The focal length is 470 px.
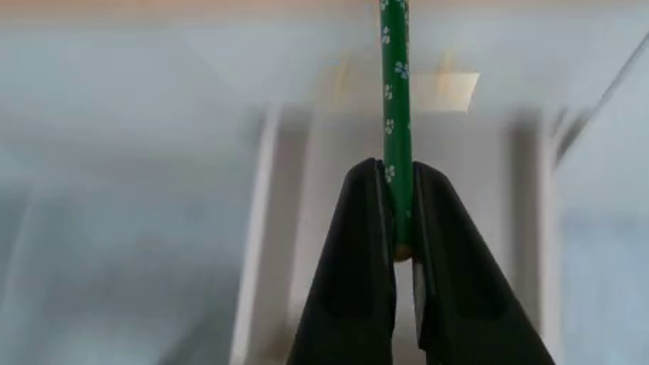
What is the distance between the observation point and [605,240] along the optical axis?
866 mm

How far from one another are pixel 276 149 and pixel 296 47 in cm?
23.0

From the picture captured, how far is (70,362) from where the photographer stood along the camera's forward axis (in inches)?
44.79

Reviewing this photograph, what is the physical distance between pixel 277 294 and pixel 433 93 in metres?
0.35

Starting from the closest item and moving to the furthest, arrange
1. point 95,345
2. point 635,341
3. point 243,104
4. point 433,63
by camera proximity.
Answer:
point 433,63 → point 243,104 → point 635,341 → point 95,345

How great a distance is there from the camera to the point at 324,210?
2.280 ft

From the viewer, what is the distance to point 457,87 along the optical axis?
0.43 m

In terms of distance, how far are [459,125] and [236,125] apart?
0.28 meters

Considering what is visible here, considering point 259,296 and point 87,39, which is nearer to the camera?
point 87,39

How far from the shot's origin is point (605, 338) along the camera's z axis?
82.7 centimetres

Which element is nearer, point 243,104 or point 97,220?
point 243,104

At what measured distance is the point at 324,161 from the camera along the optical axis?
27.36 inches

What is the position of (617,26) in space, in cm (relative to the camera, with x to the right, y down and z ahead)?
(20.1, -10.8, 30.3)

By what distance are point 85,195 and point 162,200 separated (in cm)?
21.9

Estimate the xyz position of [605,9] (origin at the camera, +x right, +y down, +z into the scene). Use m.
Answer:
(0.183, -0.113, 0.288)

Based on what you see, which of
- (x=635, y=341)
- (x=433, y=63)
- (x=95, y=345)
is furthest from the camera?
(x=95, y=345)

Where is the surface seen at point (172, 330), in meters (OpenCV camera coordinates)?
(-0.345, 0.338, 1.082)

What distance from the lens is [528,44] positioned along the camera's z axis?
1.117ft

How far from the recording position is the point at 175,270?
1.12 m

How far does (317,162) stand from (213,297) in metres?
0.53

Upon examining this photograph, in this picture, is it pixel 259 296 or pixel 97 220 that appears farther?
pixel 97 220

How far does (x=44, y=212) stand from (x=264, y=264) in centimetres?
92.4

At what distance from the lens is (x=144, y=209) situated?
1.18 m
